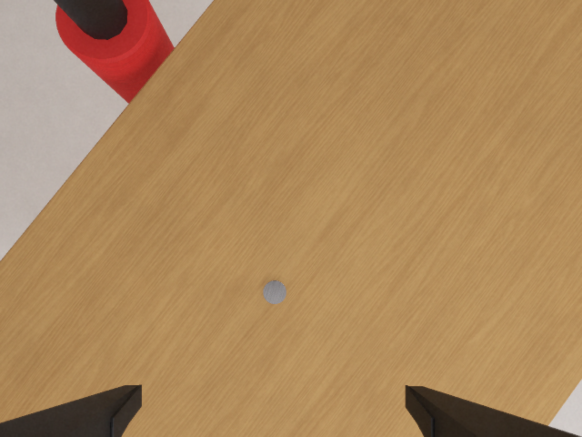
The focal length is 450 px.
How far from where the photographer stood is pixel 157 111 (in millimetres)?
436

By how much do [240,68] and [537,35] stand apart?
0.30 m

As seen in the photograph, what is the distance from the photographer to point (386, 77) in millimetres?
445

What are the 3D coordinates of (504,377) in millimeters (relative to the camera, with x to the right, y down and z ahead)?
(208, 155, 435)

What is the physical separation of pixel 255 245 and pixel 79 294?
17.4 centimetres

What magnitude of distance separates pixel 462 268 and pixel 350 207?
12.5 cm

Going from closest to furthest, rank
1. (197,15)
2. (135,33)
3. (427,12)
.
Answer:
(135,33), (427,12), (197,15)

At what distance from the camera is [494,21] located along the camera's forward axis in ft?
1.48

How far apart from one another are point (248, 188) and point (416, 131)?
0.18 meters

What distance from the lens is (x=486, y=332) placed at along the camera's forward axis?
0.44m

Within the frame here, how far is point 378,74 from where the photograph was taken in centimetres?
44.5

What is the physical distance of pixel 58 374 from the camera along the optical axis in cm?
42.2

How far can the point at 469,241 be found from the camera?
44.0 cm

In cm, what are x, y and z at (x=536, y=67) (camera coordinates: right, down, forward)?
(24.7, -15.2, 45.0)

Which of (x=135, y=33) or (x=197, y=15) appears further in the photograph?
(x=197, y=15)

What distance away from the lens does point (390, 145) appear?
0.44 metres
